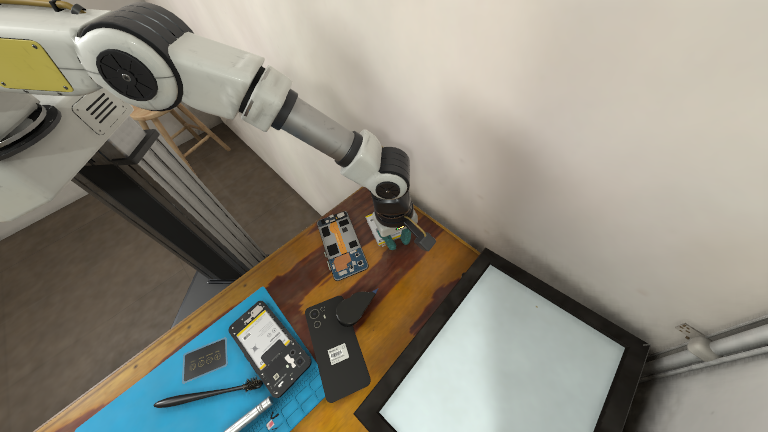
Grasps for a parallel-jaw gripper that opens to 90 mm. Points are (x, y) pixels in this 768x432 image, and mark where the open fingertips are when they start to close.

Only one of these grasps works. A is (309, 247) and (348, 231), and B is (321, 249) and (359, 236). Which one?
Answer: B

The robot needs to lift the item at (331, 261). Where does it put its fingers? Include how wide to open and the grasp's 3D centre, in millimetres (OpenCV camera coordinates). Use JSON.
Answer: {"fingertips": [[320, 250], [359, 235]], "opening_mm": 90, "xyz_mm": [-94, 59, 635]}

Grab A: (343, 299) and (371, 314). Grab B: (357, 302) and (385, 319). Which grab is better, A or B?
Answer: A

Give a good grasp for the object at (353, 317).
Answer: [[341, 327], [367, 290]]

